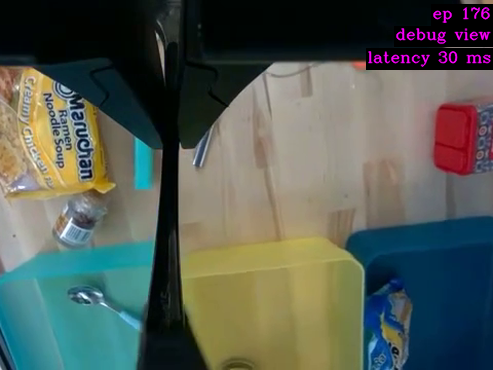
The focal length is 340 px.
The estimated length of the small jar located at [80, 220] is 6.2 cm.
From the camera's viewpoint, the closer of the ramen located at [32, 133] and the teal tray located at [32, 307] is the ramen.
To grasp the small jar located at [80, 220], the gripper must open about 3.9 cm.
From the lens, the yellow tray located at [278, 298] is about 40.4 cm away.
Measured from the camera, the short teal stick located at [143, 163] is 34.6 cm away.
